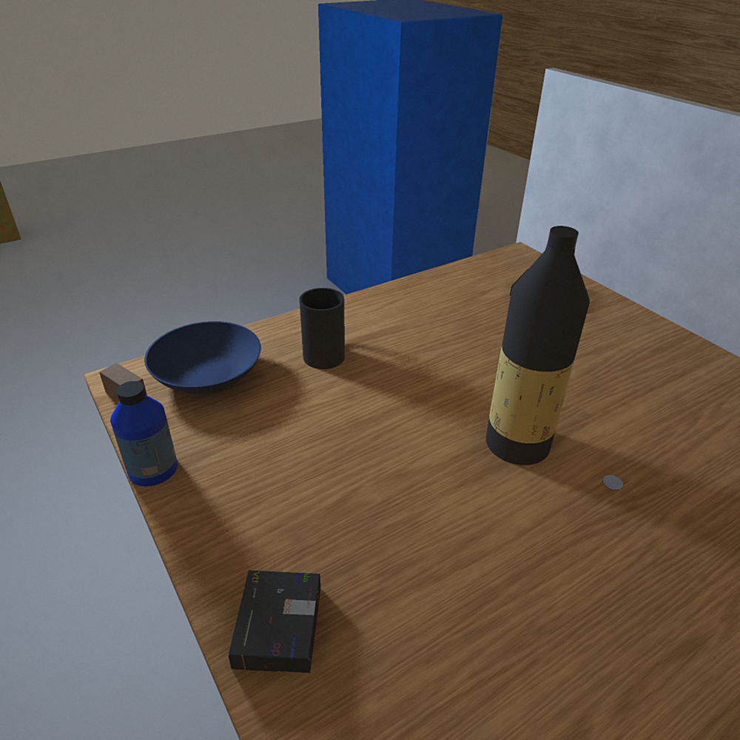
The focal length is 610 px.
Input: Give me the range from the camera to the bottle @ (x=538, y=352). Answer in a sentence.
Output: From where the picture was taken, the bottle @ (x=538, y=352) is about 70 centimeters away.
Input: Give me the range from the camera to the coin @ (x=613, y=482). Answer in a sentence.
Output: From where the picture was taken, the coin @ (x=613, y=482) is about 78 centimeters away.
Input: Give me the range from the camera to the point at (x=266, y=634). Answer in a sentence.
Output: From where the picture was taken, the point at (x=266, y=634) is about 58 centimeters away.
